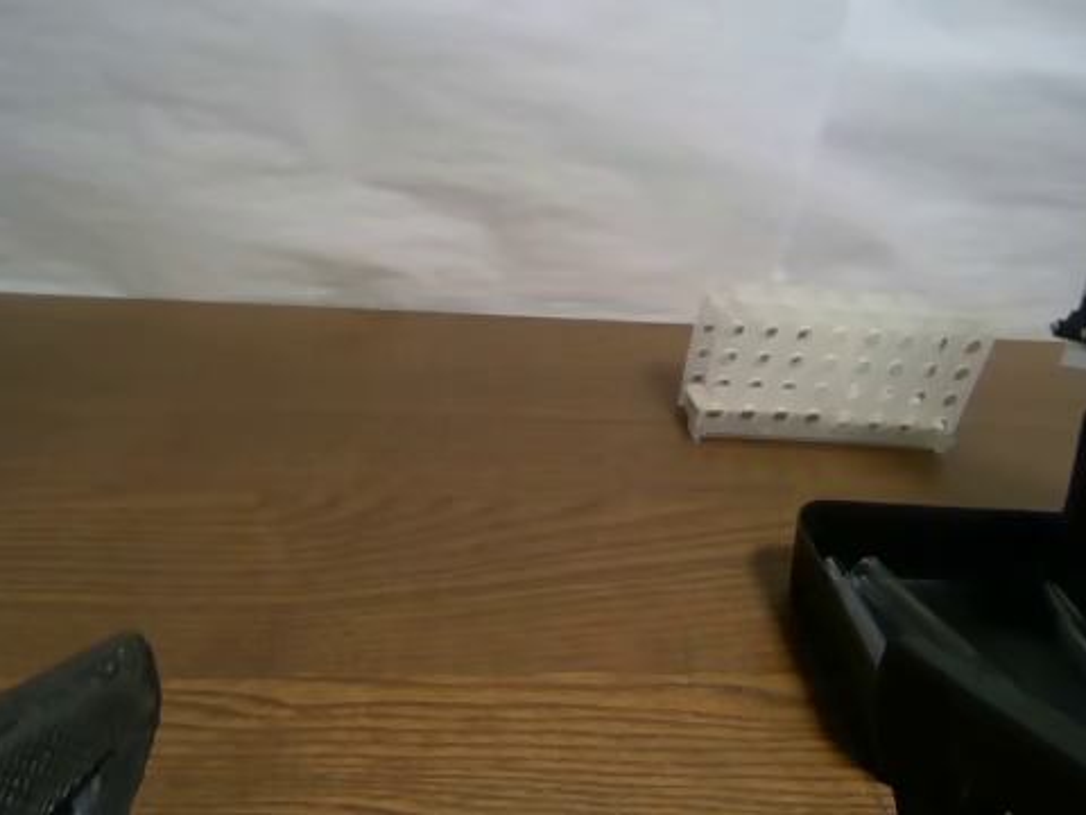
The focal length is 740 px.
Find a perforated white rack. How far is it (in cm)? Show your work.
Position in the image: (820, 365)
Endpoints: (687, 361), (979, 372)
Size in the image = √((979 - 687)² + (372 - 361)²) = 292 px
Real size ≈ 18.8 cm
Distance from the camera = focal length × real size / size in the image = 740 × 18.8 / 292 = 47.6 cm
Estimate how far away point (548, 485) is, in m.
0.43
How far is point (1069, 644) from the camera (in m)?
0.35
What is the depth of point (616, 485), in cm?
43.5
